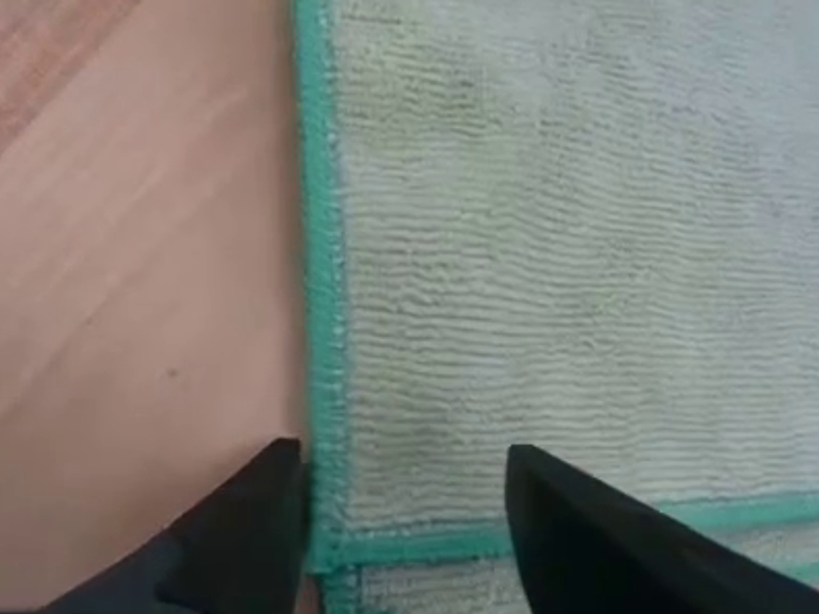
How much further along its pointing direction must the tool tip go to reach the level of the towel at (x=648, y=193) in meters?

~0.056 m

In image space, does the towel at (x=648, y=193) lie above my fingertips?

yes

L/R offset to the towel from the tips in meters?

right: 0.061 m

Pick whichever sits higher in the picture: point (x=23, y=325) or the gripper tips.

point (x=23, y=325)

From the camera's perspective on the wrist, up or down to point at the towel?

up

